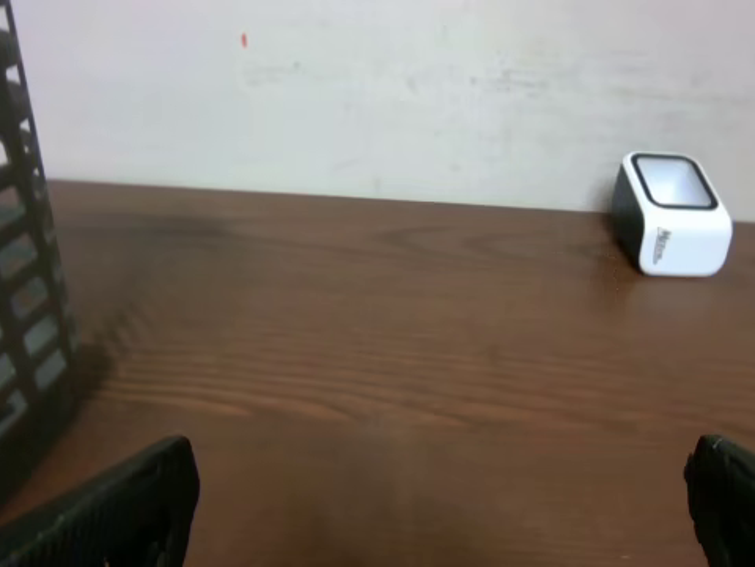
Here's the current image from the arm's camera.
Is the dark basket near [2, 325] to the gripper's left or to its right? left
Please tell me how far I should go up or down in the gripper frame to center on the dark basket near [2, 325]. 4.5 centimetres down.
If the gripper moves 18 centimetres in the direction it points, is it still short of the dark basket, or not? No.
